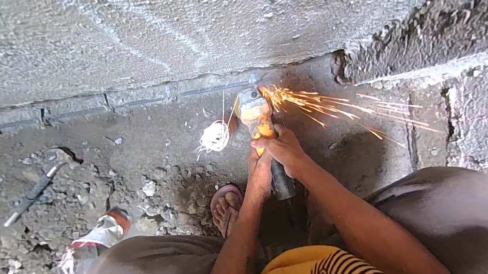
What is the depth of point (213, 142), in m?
0.442
